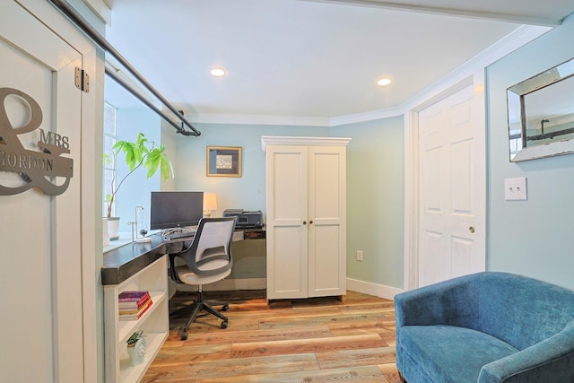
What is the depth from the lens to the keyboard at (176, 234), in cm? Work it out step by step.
Opposite edges: (161, 235), (195, 230)
Real size parallel to the image plane ≈ 34.3 cm
Size in pixels = √((195 − 161)² + (235 − 230)²) = 34 px
Focal length ≈ 230 px
Distance = focal length × real size / size in pixels = 230 × 34.3 / 34 = 232.0 cm
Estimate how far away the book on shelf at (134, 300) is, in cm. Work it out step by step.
Opposite edges: (118, 298), (150, 297)
Real size parallel to the image plane ≈ 22.7 cm
Size in pixels = √((150 − 118)² + (298 − 297)²) = 32 px
Distance = focal length × real size / size in pixels = 230 × 22.7 / 32 = 163.2 cm
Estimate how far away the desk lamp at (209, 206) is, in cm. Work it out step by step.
Opposite edges: (209, 192), (209, 216)
Real size parallel to the image plane ≈ 30.4 cm
Size in pixels = 216 − 192 = 24 px
Distance = focal length × real size / size in pixels = 230 × 30.4 / 24 = 291.3 cm
